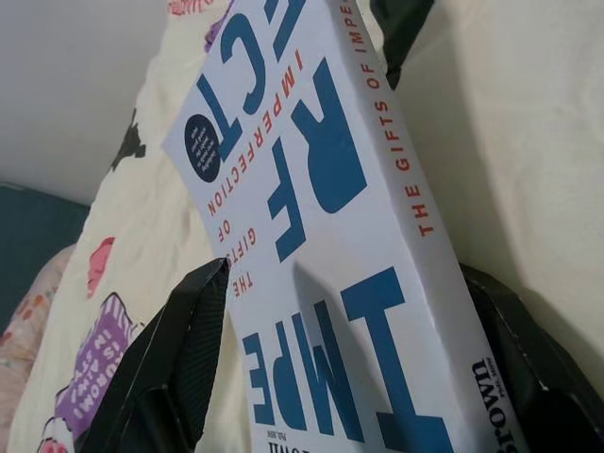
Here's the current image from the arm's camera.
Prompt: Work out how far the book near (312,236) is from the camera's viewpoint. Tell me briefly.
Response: Maybe 11.1 cm.

